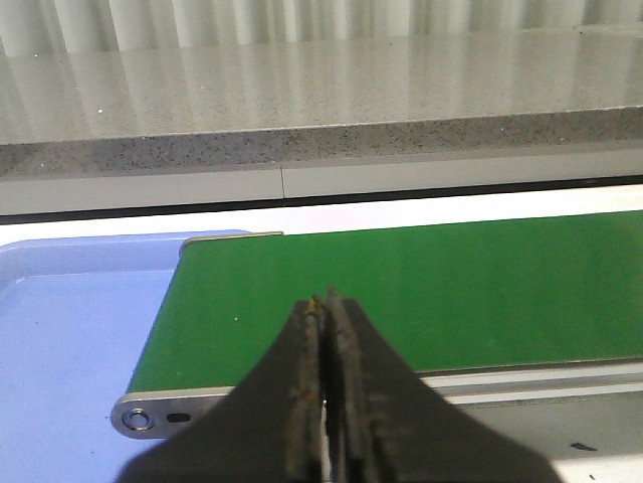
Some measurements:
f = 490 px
Give me the depth of the surface at [351, 330]. Answer in a sentence.

In camera coordinates, the surface at [351, 330] has a depth of 9.8 cm.

How much distance separates the camera from the surface at [110, 195]? Answer in a sentence.

The surface at [110, 195] has a depth from the camera of 54.8 cm.

Estimate how far from the lens the surface at [319, 290] is. Answer in a sentence.

From the lens, the surface at [319, 290] is about 31.5 cm away.

Compute the depth of the surface at [350, 246] in camera coordinates. Answer in a sentence.

The estimated depth of the surface at [350, 246] from the camera is 35.9 cm.

how far away is the surface at [234, 265] from the camera in this shot
Answer in a sentence.

The camera is separated from the surface at [234, 265] by 34.4 cm.

Out of the surface at [291, 250] and the surface at [584, 459], which is closer in? Answer in a sentence.

In the comparison between the surface at [291, 250] and the surface at [584, 459], the closer to the camera is the surface at [584, 459].

So how far is the surface at [319, 290] from the surface at [584, 459]? Answer in a sentence.

The surface at [319, 290] and the surface at [584, 459] are 17.7 cm apart.

